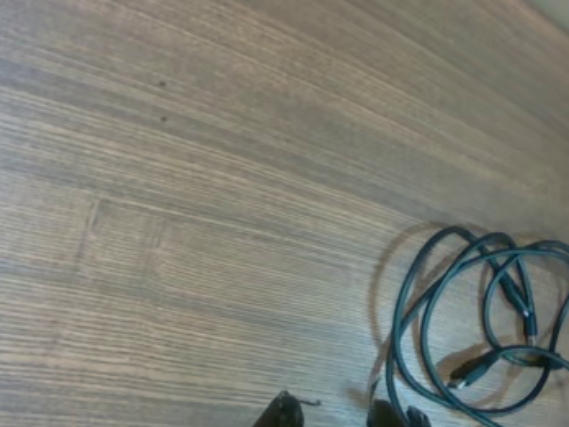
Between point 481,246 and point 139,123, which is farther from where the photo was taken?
point 481,246

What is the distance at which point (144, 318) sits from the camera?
31.1 centimetres

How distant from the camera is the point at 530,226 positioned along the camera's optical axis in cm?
45.3

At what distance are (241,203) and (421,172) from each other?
0.150 metres

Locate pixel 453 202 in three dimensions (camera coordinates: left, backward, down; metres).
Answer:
(-0.137, -0.417, -0.009)

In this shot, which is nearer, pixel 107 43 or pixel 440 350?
pixel 107 43

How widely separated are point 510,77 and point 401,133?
0.457 ft

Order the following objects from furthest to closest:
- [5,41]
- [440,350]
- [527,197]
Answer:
1. [527,197]
2. [440,350]
3. [5,41]

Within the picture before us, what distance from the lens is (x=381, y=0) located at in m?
0.404

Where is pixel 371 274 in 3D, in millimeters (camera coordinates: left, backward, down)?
(-64, -378, 44)

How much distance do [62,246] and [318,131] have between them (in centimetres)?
17.6

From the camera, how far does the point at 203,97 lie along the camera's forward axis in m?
0.338

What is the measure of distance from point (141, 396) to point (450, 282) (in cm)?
24.2

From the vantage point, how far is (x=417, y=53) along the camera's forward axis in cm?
41.5

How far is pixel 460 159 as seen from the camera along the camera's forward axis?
1.392ft

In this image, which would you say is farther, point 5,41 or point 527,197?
point 527,197

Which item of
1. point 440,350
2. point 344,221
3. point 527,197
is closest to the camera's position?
point 344,221

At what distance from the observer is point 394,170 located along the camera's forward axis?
0.395 m

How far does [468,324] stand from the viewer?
41.3cm

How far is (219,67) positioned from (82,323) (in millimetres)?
173

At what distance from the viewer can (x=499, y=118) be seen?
0.448 metres

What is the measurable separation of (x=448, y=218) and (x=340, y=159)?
4.22 inches

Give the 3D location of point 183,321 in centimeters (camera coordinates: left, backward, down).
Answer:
(5.9, -32.0, 6.4)
